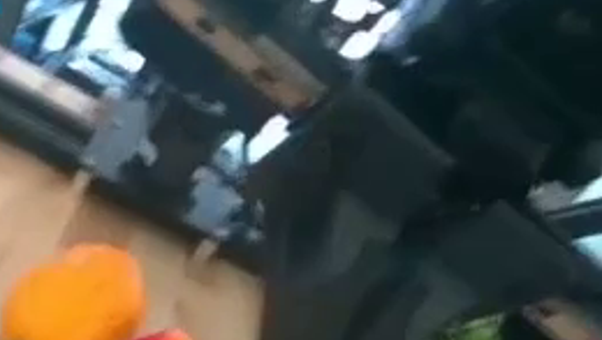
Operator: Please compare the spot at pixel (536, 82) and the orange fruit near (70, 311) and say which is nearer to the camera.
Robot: the spot at pixel (536, 82)
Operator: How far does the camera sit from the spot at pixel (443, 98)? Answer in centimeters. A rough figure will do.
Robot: Estimated at 20 cm.
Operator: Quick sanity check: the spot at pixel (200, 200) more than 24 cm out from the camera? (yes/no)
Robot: yes
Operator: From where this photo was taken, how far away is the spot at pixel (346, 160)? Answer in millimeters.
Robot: It's roughly 183 mm from the lens.
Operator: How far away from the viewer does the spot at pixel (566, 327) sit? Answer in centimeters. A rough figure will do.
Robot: It's 22 cm away.
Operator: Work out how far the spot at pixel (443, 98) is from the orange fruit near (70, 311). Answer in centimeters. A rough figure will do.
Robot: Estimated: 21 cm.
